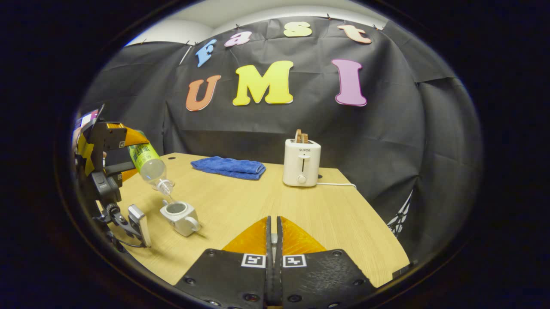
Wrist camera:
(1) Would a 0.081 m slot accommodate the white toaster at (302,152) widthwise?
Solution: no
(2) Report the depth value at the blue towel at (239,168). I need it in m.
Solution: about 0.573 m
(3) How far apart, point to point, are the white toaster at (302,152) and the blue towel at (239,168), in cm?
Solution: about 28.5 cm
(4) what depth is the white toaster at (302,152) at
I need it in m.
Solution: about 0.450 m
